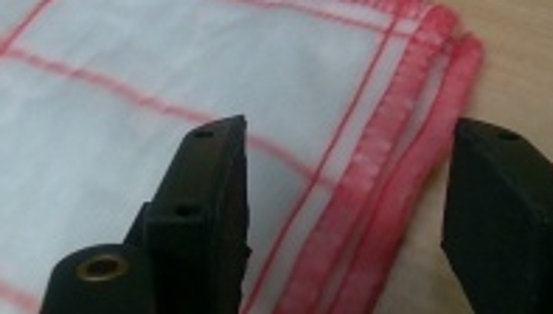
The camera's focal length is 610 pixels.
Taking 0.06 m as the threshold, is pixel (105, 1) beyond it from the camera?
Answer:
yes
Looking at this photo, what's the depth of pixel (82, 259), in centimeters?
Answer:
approximately 7.0 cm
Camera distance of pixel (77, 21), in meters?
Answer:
approximately 0.147 m
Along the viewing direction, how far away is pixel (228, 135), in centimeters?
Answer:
approximately 9.1 cm
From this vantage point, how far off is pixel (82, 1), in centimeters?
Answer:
approximately 15.0 cm
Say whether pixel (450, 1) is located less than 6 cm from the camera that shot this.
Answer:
no
